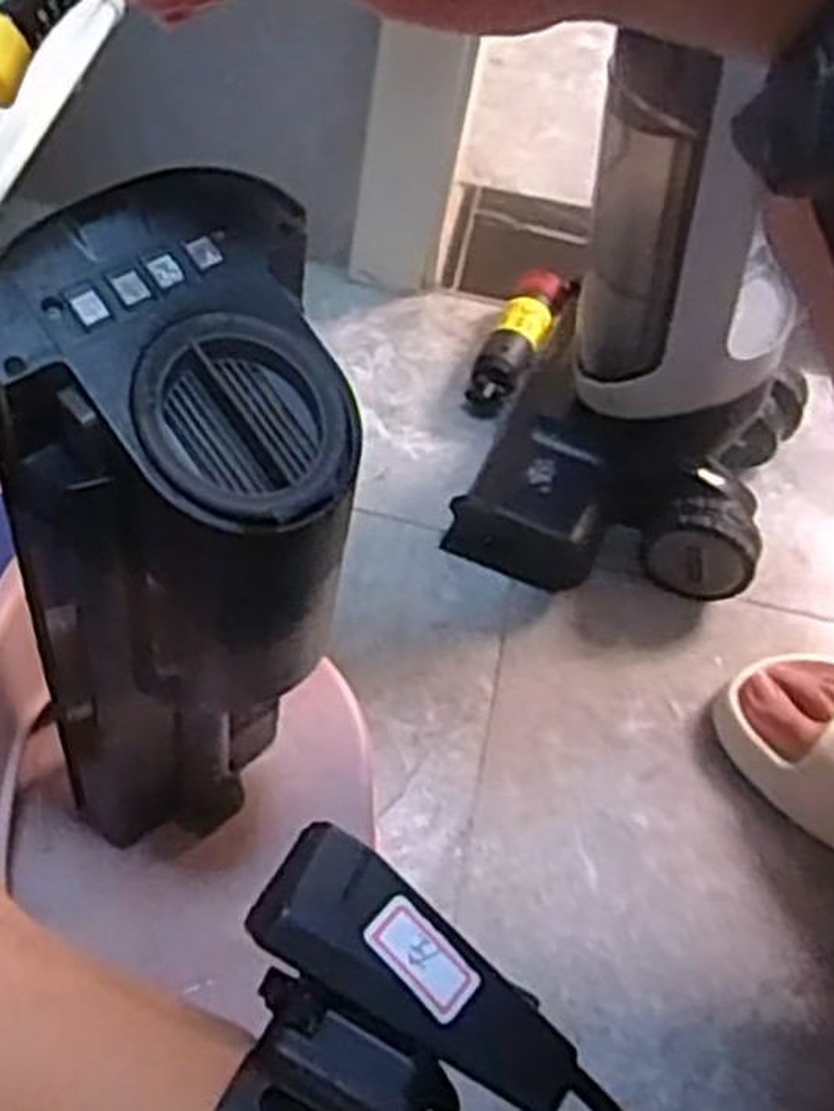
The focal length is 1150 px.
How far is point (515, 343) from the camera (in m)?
0.891
